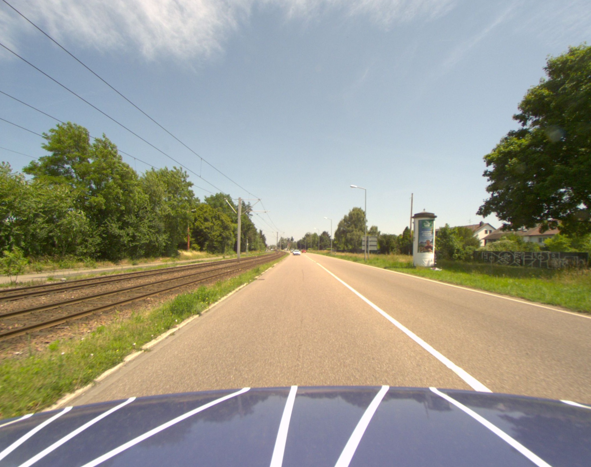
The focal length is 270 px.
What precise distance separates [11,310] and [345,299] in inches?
370

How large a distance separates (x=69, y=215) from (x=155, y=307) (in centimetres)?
1972

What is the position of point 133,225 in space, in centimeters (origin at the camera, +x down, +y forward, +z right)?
(-73, 2734, -1630)

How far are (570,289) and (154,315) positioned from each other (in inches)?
527

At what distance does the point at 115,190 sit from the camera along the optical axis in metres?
23.8

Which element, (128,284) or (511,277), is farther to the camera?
(511,277)

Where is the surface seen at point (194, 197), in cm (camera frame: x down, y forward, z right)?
(-503, 3902, -1448)

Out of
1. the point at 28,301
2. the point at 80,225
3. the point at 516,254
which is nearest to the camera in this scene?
the point at 28,301

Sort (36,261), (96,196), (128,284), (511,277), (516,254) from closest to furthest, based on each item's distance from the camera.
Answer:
1. (128,284)
2. (511,277)
3. (36,261)
4. (96,196)
5. (516,254)

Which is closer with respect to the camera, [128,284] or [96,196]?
[128,284]

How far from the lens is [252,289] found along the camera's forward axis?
11467mm

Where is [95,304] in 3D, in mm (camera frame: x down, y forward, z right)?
(2190, 8134, -6138)

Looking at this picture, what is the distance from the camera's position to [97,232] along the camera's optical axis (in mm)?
23369

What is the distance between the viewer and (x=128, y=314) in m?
6.86

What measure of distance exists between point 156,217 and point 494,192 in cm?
3447

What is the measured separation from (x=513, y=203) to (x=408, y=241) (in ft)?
86.6

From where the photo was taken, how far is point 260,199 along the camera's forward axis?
3089cm

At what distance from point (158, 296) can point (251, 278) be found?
585cm

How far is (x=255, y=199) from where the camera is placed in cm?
3094

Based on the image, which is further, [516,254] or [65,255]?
[516,254]

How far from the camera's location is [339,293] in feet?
32.3

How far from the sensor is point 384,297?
904 cm

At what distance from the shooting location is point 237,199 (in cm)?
3096
